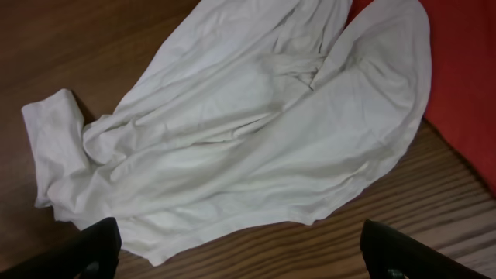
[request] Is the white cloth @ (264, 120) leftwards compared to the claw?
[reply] no
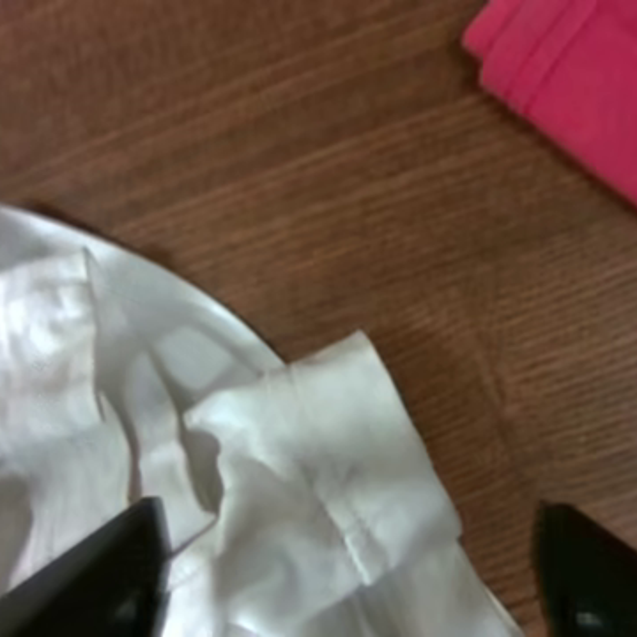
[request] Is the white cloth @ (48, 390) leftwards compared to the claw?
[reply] yes
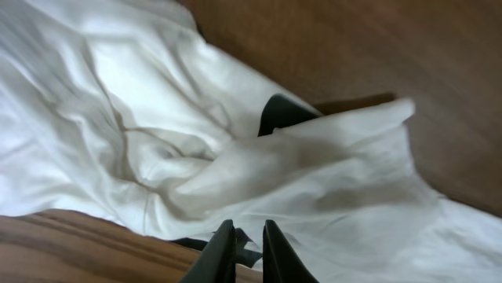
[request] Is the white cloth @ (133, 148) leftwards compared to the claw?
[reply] yes
